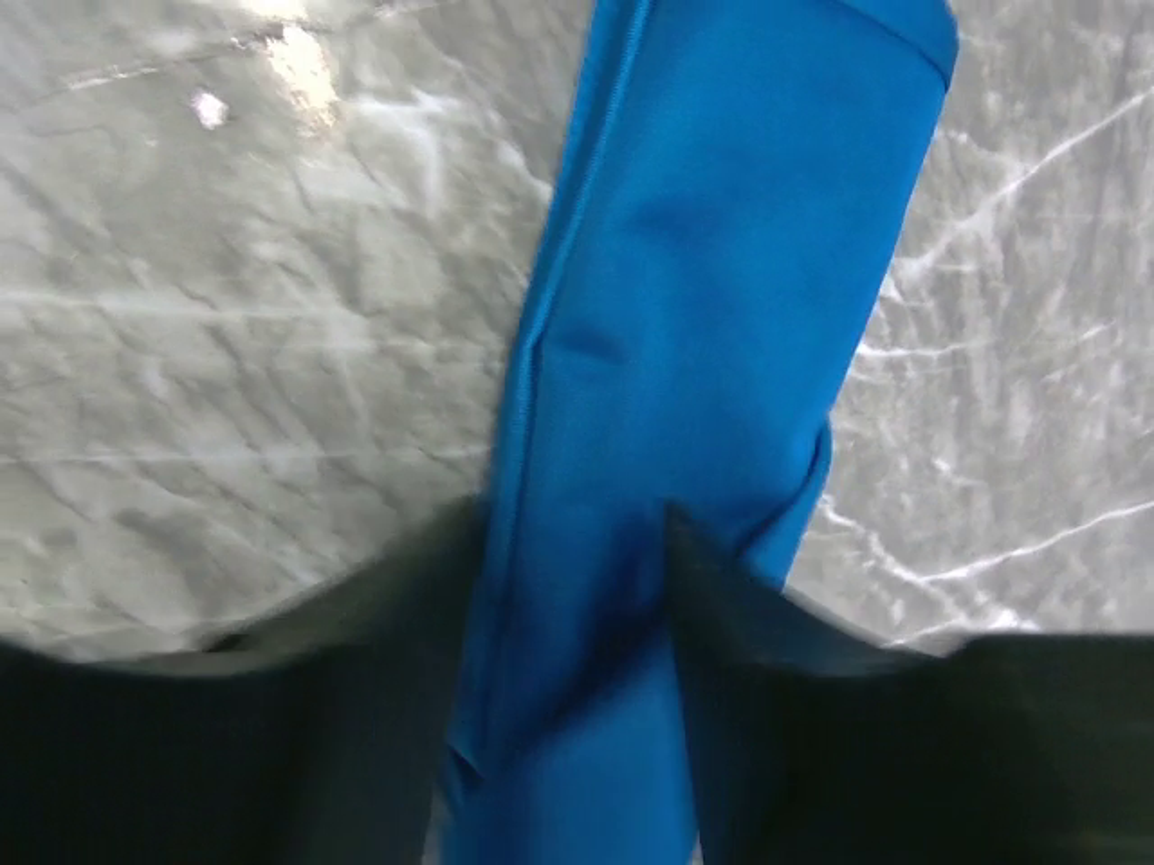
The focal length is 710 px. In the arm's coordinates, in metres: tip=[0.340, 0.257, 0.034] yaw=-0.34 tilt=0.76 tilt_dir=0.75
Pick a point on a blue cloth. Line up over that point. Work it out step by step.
Blue cloth: pixel (747, 145)
Spot straight below the gripper: (565, 516)
Offset right in the picture: about 0.039 m
Offset up in the picture: about 0.076 m
Picture right, in the arm's axes = (cos(yaw), sin(yaw)) = (cos(-0.34), sin(-0.34)) = (0.943, -0.333)
Picture up, in the arm's axes = (-sin(yaw), cos(yaw)) = (0.333, 0.943)
Move = offset right * picture right + offset up * picture up = 0.039 * (0.943, -0.333) + 0.076 * (0.333, 0.943) = (0.062, 0.059) m
New position = tip + move = (0.340, 0.257) + (0.062, 0.059) = (0.402, 0.316) m
Length of the move = sqrt(0.062^2 + 0.059^2) = 0.086 m
Lined up before the move (within 0.02 m)? 0.086 >= 0.02, so no
